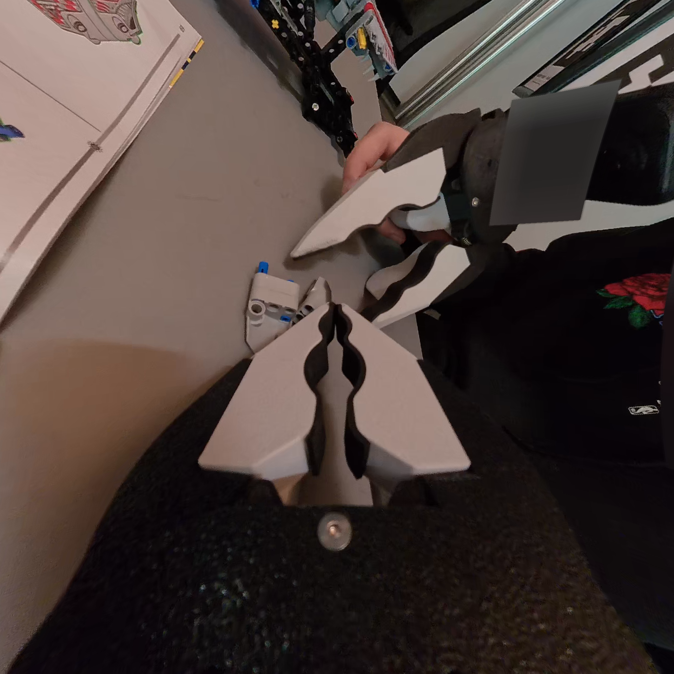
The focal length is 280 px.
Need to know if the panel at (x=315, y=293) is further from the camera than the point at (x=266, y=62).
No

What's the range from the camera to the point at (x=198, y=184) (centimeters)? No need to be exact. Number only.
13

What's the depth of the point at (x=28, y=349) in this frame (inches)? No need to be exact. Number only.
3

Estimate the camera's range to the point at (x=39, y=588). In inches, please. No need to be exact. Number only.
3

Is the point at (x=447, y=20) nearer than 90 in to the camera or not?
Yes

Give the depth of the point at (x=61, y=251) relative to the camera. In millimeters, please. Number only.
89

